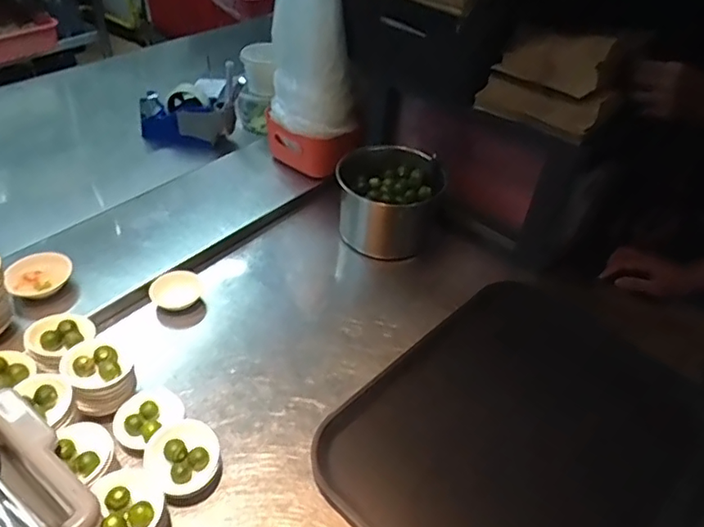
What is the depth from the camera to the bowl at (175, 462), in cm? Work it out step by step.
Opposite edges: (185, 418), (185, 499)
Actual span across the view: about 8.8 cm
Span in the image = 499 - 418 = 81 px
Focal length: about 570 px
Depth = focal length * actual span / span in the image = 570 * 8.8 / 81 = 61.9 cm
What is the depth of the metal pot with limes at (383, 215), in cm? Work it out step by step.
Opposite edges: (390, 145), (390, 260)
Actual span across the view: about 18.9 cm
Span in the image = 260 - 145 = 115 px
Depth = focal length * actual span / span in the image = 570 * 18.9 / 115 = 93.7 cm
